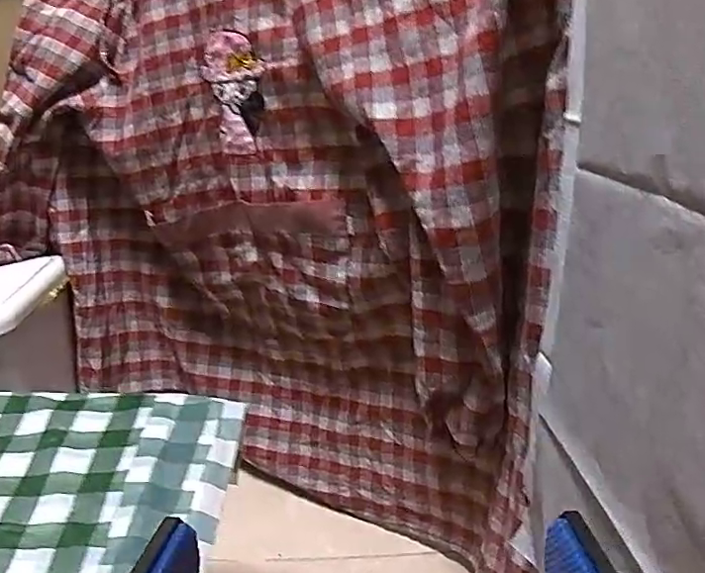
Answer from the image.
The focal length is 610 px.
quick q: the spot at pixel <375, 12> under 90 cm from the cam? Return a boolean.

True

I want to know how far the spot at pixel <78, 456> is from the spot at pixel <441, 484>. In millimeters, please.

That's roughly 430 mm.

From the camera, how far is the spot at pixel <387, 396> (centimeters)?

Approximately 73.1 cm.

